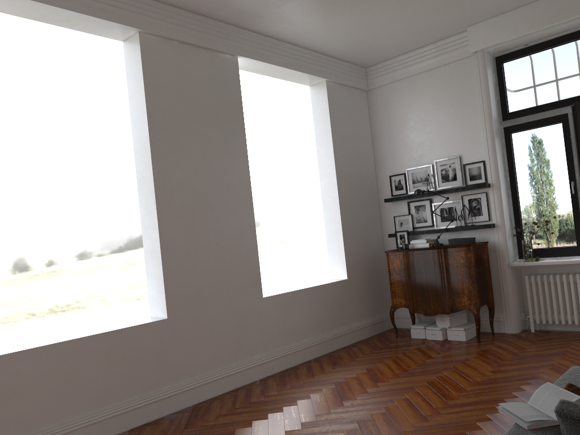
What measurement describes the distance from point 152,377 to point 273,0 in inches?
155

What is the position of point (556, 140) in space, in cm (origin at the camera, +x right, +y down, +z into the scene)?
(332, -109, 625)

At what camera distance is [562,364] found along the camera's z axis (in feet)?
16.1

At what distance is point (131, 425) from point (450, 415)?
269 cm

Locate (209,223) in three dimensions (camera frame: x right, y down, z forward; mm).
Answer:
(-839, -53, 5257)

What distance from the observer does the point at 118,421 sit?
431 cm

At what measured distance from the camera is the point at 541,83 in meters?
6.33

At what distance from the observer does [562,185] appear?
245 inches

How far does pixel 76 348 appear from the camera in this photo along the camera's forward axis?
4.12 metres

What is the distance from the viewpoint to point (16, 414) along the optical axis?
3750 mm

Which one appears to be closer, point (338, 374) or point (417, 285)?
point (338, 374)

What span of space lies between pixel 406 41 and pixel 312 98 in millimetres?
1473

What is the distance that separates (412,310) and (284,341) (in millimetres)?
1847

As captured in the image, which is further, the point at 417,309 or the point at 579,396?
the point at 417,309

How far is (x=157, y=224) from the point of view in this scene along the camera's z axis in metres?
4.81

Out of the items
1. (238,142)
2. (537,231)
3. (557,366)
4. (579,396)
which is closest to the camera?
(579,396)

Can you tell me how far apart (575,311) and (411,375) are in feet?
8.11

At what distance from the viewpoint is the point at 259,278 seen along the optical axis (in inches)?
225

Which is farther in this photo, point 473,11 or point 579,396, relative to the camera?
point 473,11

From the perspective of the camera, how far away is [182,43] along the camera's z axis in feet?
17.1

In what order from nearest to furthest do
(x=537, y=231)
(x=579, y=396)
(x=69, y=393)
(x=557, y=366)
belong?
(x=579, y=396) < (x=69, y=393) < (x=557, y=366) < (x=537, y=231)

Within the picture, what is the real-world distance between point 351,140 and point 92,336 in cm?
457

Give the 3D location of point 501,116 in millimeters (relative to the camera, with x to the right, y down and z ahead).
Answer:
(2808, -1480, 6666)
